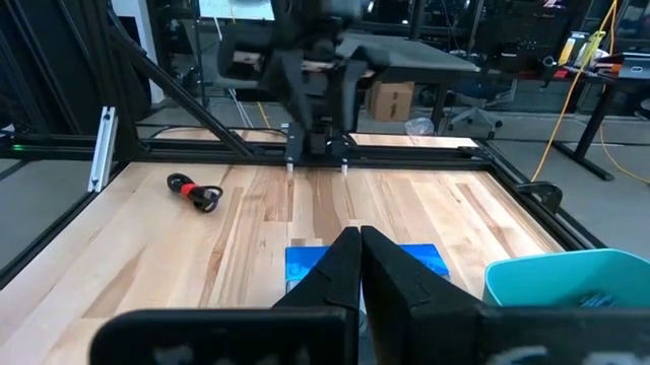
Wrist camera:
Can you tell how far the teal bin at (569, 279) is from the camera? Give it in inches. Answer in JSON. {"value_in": 14.7}
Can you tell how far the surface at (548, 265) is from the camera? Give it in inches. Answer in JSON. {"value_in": 14.1}
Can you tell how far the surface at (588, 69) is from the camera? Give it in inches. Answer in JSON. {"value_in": 90.0}
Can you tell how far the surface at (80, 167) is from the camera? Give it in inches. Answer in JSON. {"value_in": 24.1}
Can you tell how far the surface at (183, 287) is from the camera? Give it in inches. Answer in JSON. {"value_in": 14.9}
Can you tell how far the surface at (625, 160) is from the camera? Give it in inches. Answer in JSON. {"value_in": 115.9}
